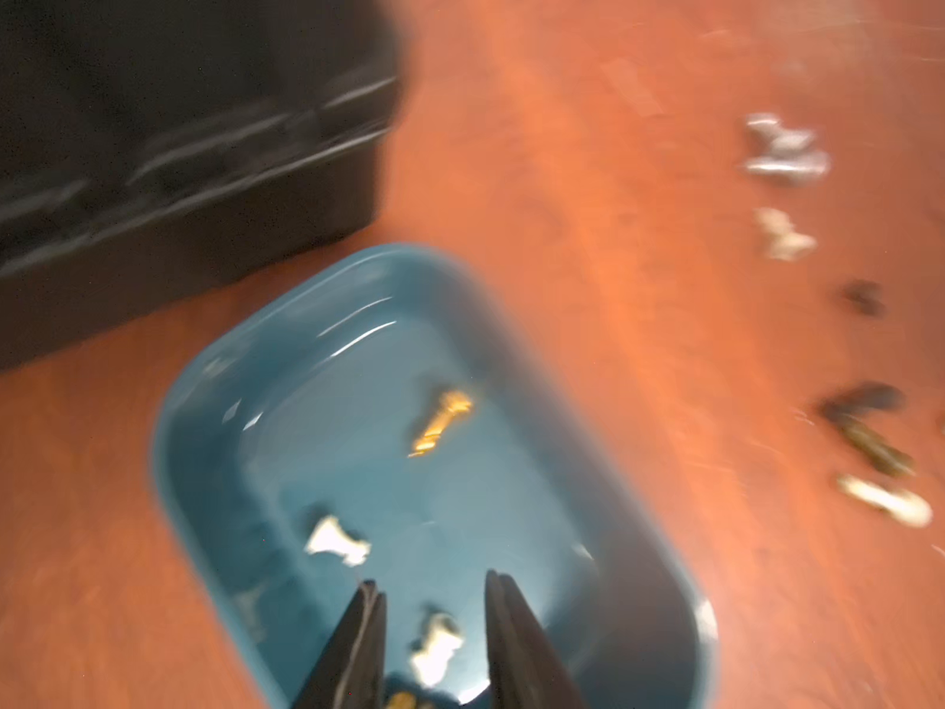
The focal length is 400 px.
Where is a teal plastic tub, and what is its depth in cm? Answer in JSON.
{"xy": [296, 409], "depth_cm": 23.0}
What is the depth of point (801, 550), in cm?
24.9
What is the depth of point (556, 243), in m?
0.275
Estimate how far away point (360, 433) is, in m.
0.232
